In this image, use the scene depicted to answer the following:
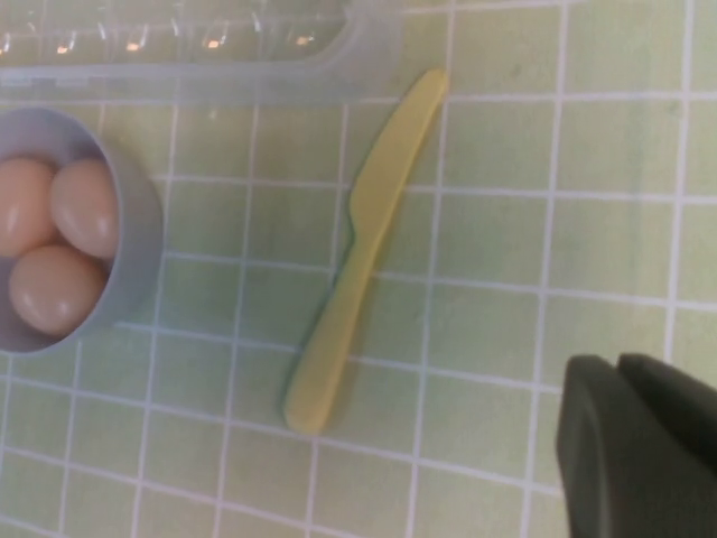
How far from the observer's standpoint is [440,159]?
304 mm

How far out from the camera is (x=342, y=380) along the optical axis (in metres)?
0.32

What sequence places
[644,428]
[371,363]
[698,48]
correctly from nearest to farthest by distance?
[644,428], [698,48], [371,363]

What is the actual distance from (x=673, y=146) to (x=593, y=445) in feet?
0.68

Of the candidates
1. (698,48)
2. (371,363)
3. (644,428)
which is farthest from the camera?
(371,363)

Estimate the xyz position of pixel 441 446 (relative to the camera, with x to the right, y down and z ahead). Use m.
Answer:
(0.040, 0.074, 0.297)

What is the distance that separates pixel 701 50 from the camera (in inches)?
10.42

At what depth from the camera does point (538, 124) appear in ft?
0.95

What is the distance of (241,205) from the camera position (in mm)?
342

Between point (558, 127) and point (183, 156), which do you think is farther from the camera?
point (183, 156)

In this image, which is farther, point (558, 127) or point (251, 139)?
point (251, 139)

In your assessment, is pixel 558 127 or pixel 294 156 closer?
pixel 558 127

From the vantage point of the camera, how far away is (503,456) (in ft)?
0.94

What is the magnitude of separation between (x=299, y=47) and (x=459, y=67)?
81 mm

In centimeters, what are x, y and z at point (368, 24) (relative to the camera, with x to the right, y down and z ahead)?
(0.7, -9.9, 26.6)

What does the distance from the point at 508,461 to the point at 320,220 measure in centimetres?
13.8

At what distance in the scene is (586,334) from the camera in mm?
276

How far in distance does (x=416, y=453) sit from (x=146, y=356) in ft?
0.50

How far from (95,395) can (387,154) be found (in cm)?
20.5

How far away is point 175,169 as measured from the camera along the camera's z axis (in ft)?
1.17

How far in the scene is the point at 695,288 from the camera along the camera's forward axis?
0.859 ft

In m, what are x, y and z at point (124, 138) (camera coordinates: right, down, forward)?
(-0.122, -0.075, 0.369)
